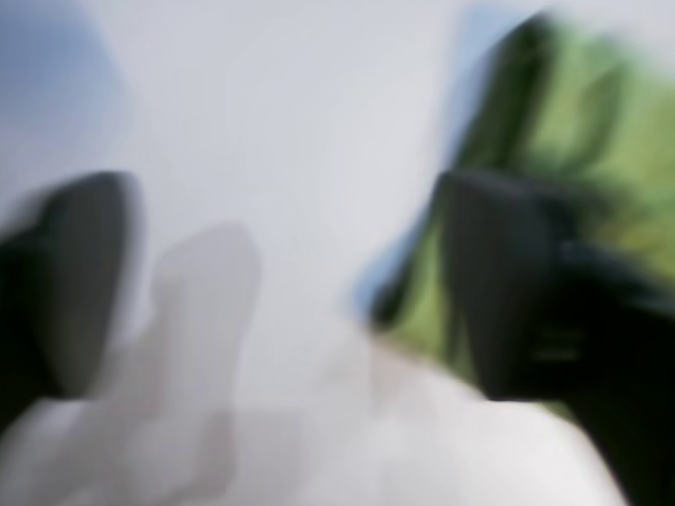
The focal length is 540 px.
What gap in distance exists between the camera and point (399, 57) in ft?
0.636

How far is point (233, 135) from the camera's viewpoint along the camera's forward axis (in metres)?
0.184

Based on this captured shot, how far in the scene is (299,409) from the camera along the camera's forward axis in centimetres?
19.6

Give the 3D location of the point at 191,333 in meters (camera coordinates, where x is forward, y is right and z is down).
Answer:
(0.187, -0.052, 0.028)

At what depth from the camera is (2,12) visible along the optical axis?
16.3 cm

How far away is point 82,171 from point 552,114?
0.170 meters

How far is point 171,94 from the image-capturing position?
17.8 centimetres

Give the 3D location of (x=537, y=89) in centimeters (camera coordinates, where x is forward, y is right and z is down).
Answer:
(20.3, 7.4, -6.1)

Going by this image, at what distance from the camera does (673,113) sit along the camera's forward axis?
8.51 inches

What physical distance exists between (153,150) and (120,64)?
0.030 m

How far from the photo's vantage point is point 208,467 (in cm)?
19.1

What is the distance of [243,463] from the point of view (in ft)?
0.634

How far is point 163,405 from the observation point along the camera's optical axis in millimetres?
186

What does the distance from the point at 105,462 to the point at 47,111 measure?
4.78 inches

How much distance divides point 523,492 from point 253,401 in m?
0.114

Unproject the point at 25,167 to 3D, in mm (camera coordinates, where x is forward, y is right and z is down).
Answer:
(167, -102, -28)

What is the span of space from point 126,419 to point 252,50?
136 millimetres

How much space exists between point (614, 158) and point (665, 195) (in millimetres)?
26
